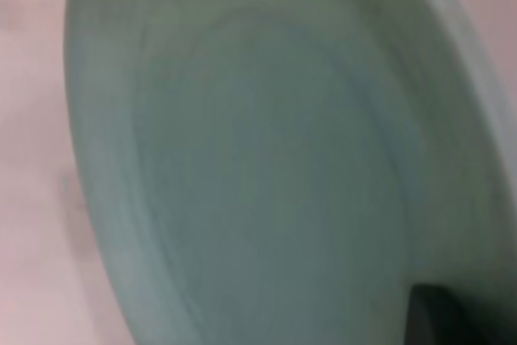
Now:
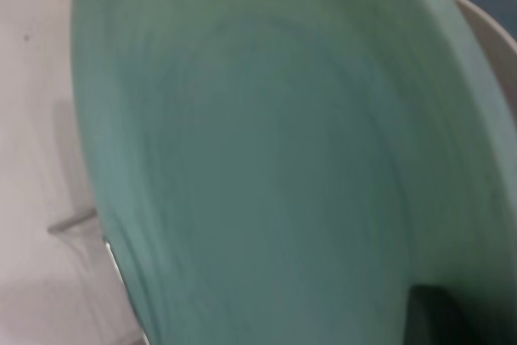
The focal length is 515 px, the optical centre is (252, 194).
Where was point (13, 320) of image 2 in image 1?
out of view
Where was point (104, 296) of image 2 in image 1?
out of view
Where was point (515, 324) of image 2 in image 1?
on the gripper
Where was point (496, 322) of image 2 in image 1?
on the gripper
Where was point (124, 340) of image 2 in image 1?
out of view
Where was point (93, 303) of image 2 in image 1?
out of view
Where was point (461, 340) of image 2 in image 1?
on the gripper
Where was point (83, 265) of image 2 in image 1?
out of view
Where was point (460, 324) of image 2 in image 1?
on the gripper
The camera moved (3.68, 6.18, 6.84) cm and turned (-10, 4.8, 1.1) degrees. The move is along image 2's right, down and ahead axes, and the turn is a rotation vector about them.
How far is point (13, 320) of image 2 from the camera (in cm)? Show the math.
In image 1: out of view, so can't triangulate
Depth by eye ≈ 29.6 cm
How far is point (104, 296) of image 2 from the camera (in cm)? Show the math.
In image 1: out of view, so can't triangulate
Depth by eye ≈ 32.1 cm
